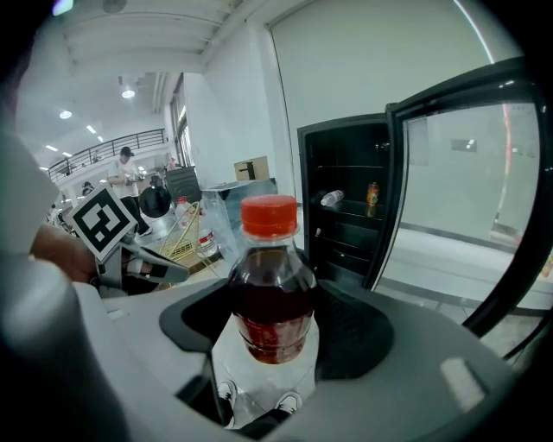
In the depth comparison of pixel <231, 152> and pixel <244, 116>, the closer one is pixel <244, 116>.
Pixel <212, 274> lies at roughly 1163mm from the camera.
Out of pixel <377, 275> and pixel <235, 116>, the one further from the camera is pixel <235, 116>.
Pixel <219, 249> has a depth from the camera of 1333mm.
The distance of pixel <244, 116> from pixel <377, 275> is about 1508mm.
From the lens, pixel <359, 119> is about 317mm away.
